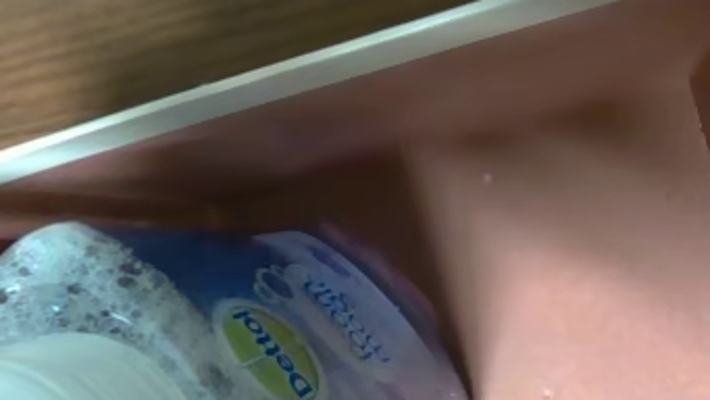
When you look at this picture and think about how far things are from the camera, which would you say is nearer, the surface at (482, 294) or the surface at (153, 330)?

The surface at (153, 330).

which one closer to camera, the surface at (155, 286) or the surface at (479, 230)?

That's the surface at (155, 286).

Which sits closer to the camera, the surface at (219, 36) or the surface at (702, 23), in this frame?

Should be the surface at (702, 23).

What's the depth to the surface at (469, 242)?

The camera is 18.1 centimeters from the surface at (469, 242).

How much is the distance from the surface at (155, 286) to the surface at (219, 36)?

Somewhere around 11.9 centimeters.

